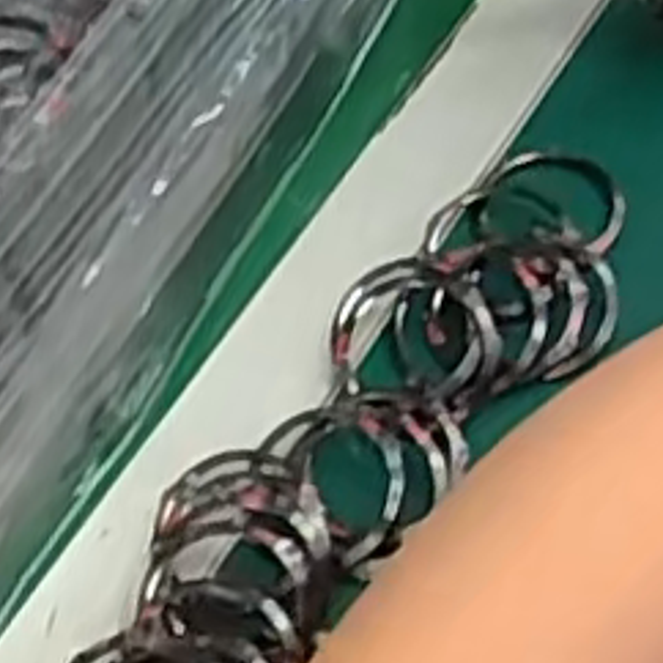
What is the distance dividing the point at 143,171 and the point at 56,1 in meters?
0.052

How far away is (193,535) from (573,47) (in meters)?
0.209

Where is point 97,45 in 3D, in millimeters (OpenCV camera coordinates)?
(-63, -77, 419)

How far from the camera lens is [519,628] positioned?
0.298m

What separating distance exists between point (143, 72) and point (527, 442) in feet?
0.549

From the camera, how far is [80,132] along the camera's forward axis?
0.413m

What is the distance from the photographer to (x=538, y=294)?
17.97 inches

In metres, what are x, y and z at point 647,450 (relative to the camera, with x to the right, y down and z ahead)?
(0.063, 0.024, 0.301)

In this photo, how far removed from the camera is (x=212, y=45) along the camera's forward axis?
1.457 ft

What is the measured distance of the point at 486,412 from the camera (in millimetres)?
438

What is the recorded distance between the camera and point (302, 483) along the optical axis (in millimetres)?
429

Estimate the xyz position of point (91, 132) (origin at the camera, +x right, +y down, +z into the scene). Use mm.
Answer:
(-63, -53, 415)

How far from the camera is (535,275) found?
456mm

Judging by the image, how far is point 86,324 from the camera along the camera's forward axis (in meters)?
0.442

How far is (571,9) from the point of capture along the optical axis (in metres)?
0.518
